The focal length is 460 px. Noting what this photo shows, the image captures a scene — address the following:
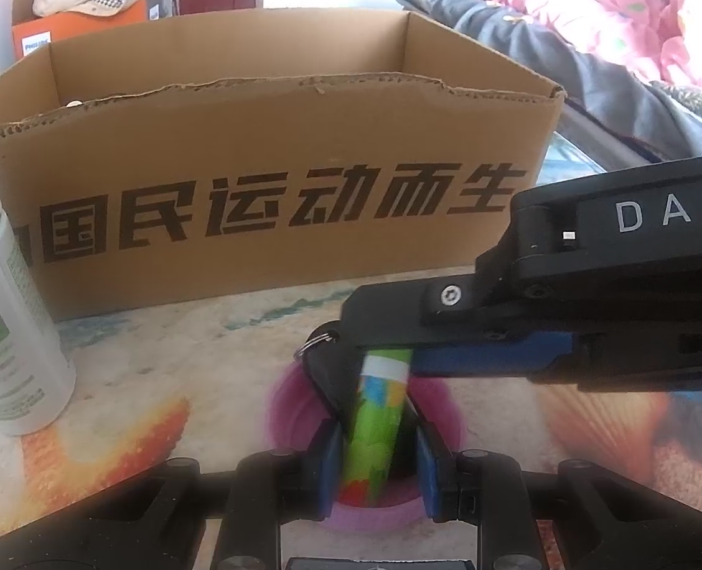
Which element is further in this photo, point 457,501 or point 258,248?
point 258,248

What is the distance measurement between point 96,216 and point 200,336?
73mm

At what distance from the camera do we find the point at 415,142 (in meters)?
0.191

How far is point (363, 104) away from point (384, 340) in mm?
100

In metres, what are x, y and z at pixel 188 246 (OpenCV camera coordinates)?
(-0.071, -0.018, 0.197)

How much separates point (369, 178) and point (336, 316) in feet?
0.220

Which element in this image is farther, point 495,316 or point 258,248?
point 258,248

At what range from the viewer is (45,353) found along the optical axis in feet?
0.496

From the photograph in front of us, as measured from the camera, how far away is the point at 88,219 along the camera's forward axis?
171mm

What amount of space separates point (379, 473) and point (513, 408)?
8.8 cm

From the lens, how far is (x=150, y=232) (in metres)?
0.185

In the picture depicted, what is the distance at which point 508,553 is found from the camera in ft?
0.197

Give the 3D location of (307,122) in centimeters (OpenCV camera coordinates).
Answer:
(-1.7, -6.3, 17.2)

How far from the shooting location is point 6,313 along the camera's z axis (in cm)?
13.0

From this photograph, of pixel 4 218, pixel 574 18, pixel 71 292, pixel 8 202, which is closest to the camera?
pixel 4 218

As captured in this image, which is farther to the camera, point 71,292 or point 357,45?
point 357,45

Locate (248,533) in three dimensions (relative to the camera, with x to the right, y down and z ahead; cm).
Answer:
(-1.8, 4.1, 6.8)

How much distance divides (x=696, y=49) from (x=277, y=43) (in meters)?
0.656

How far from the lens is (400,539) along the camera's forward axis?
143 millimetres

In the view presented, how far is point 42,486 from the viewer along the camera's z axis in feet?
0.467

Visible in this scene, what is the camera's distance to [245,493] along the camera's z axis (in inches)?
3.24

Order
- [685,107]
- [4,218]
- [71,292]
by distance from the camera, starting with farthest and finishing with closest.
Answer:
1. [685,107]
2. [71,292]
3. [4,218]

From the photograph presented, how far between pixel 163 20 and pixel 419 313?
12.69 inches
